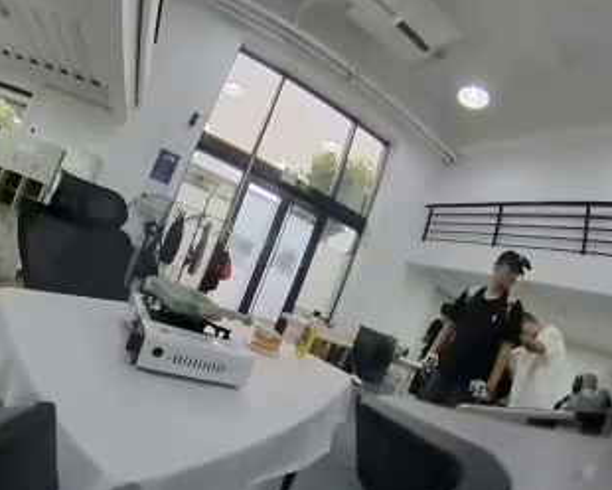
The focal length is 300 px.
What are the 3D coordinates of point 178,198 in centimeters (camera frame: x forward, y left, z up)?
(396.0, 178.3, 69.4)

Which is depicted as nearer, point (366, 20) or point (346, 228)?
point (366, 20)

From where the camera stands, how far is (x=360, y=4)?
3896 mm

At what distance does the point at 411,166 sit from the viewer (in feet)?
20.711

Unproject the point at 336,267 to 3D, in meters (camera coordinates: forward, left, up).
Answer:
(5.676, -0.572, -0.417)

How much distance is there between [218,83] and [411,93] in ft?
11.705

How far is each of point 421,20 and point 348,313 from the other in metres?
4.861

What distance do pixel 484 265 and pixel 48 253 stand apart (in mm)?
5854

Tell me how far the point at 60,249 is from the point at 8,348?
0.539m

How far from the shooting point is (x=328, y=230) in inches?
217.84

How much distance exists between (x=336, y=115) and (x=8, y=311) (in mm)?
5923

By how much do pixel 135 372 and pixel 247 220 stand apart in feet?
14.026

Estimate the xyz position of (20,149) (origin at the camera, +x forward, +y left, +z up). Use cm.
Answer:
(232.2, 317.3, 121.2)

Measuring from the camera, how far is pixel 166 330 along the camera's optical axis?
53.8 cm

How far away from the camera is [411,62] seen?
4.808 m

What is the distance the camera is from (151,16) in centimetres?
192.5

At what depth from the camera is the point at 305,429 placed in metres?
0.642

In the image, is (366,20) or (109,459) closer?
(109,459)

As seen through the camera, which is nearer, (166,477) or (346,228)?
(166,477)

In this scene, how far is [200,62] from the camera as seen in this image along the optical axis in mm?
3852

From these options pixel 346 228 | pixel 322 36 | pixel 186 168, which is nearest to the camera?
pixel 186 168

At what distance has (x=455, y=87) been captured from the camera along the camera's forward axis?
5.015 meters

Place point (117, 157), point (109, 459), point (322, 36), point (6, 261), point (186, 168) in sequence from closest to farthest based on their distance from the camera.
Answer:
point (109, 459) < point (6, 261) < point (117, 157) < point (186, 168) < point (322, 36)
